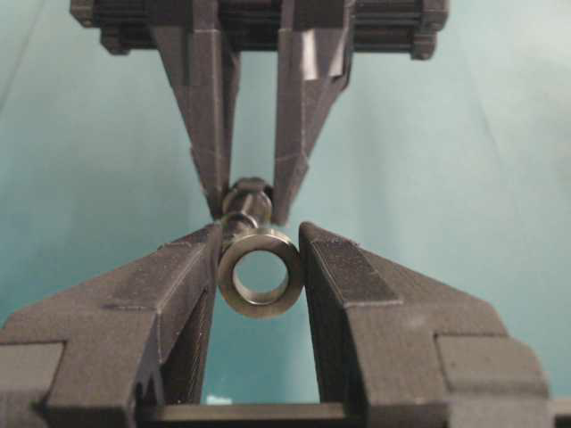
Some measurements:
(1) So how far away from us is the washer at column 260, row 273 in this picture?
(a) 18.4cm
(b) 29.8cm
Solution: b
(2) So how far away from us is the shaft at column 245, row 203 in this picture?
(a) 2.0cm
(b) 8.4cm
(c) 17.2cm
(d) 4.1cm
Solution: c
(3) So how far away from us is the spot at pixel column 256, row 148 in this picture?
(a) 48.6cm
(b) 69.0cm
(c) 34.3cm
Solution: c
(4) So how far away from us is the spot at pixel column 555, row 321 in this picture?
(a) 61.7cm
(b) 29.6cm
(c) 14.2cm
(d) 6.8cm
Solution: b
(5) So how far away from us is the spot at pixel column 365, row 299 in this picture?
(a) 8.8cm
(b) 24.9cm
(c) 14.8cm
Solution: a
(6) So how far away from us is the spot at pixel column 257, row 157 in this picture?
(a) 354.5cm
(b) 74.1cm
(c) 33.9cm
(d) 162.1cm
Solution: c
